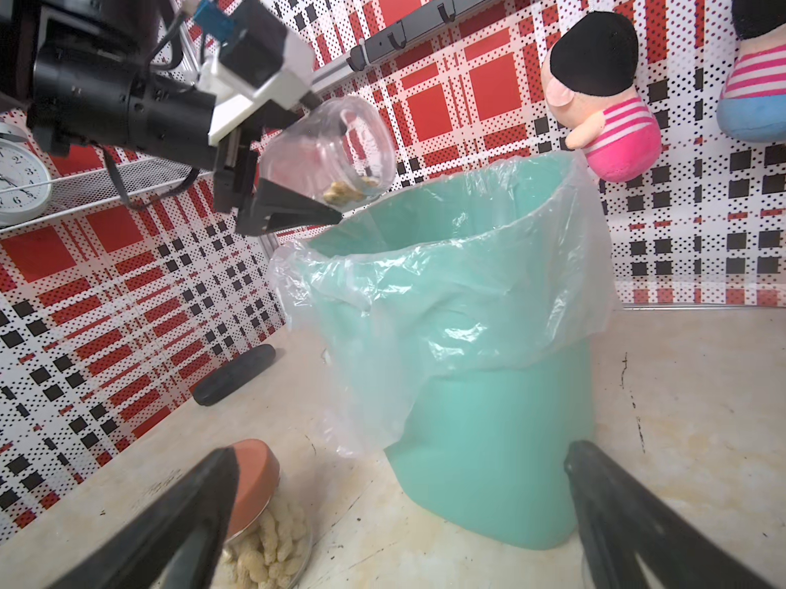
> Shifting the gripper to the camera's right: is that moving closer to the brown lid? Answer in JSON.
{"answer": "no"}
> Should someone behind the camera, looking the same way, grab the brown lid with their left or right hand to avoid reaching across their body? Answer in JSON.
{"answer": "left"}
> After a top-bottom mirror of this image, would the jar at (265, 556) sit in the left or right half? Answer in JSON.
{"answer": "left"}
